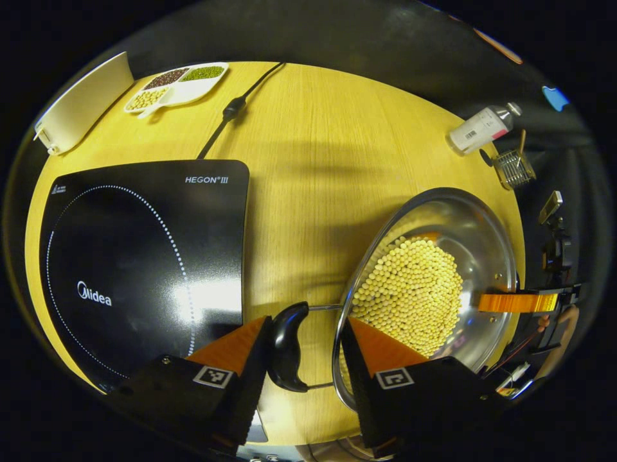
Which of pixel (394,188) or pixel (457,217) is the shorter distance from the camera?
pixel (457,217)
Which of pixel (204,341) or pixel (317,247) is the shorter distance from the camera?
pixel (204,341)
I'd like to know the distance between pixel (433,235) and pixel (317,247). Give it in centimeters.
13.2 cm
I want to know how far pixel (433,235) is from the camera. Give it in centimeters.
19.9 cm
